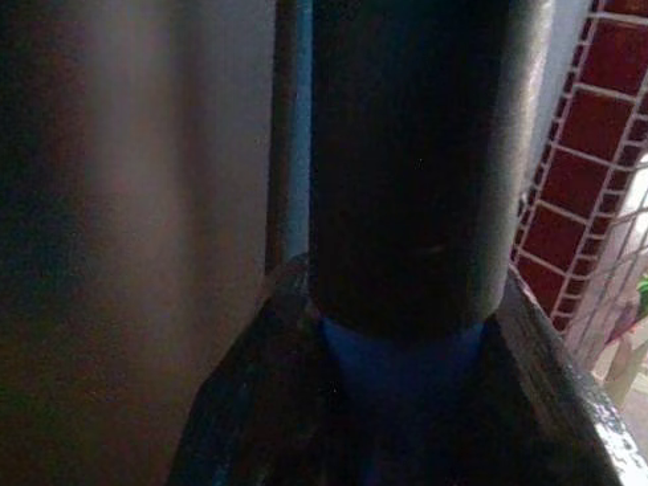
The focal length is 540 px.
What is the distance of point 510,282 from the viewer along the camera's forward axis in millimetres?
70

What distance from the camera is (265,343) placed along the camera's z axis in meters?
0.063

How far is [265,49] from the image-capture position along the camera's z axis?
1.839ft

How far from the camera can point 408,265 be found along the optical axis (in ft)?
0.190

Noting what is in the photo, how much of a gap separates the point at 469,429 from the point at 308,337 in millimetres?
24

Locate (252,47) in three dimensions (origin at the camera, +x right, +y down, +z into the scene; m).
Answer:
(-0.072, -0.198, 0.548)

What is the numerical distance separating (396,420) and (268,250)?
0.624 m

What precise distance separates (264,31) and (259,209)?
7.97 inches

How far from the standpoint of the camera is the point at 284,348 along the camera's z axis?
0.062 meters

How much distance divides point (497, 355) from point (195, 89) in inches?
20.23

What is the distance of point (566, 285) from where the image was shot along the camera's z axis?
455mm

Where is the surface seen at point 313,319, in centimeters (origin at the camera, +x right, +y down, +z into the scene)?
(-0.1, 1.0, 6.7)

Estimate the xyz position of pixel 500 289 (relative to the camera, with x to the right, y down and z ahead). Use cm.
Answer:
(2.1, 0.6, 6.4)

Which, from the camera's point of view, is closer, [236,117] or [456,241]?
[456,241]

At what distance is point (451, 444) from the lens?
2.79 inches

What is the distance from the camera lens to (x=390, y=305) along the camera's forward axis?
60 mm

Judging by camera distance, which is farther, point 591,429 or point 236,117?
point 236,117

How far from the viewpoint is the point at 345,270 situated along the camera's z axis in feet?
0.201
